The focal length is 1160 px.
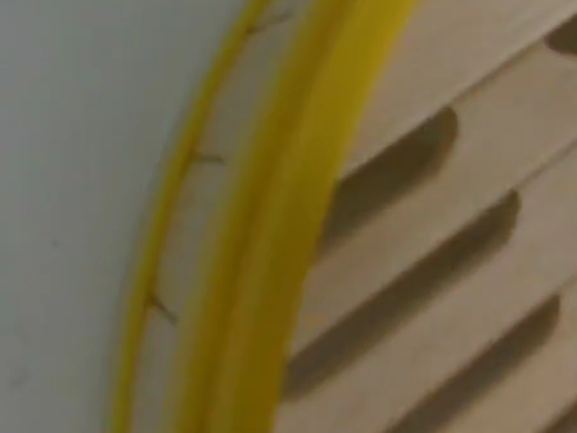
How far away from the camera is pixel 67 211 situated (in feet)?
0.57

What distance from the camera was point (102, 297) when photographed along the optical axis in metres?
0.17

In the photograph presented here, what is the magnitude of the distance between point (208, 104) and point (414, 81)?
0.117 ft

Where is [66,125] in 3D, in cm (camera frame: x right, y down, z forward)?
(-3.2, -1.3, 17.5)

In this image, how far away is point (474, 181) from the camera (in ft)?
0.52

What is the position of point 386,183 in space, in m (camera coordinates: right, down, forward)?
(0.013, -0.005, 0.157)

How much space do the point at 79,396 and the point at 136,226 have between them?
2.6cm

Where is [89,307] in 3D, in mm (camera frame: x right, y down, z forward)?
(-28, 13, 175)

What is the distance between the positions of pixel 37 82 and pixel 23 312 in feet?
0.11

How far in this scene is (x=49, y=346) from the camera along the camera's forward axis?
6.81 inches

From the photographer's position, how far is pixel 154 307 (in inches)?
6.84

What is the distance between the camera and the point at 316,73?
12.0 centimetres

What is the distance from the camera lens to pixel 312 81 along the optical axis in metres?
0.12

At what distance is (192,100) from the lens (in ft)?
0.58

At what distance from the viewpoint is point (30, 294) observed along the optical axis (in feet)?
0.57
